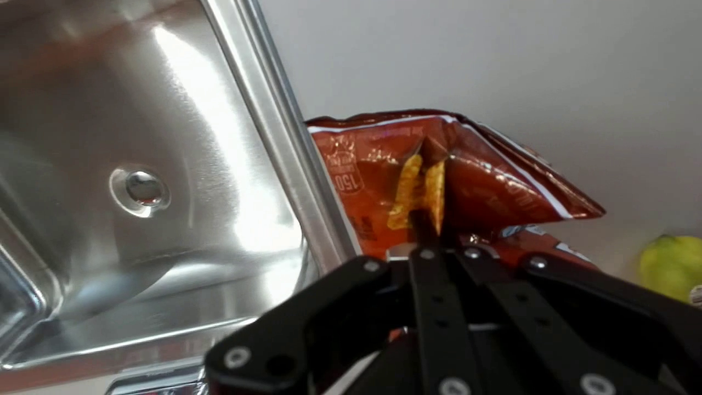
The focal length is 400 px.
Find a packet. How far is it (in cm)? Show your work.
Position in the image: (413, 159)
Endpoints: (448, 112), (465, 233)
Apparent size = √((465 - 448)² + (233 - 112)²) = 122 px
True size ≈ 4.6 cm
Depth = focal length · true size / apparent size = 400 · 4.6 / 122 = 15.1 cm
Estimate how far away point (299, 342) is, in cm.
9.1
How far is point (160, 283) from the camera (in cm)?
44.0
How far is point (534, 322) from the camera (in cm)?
8.8
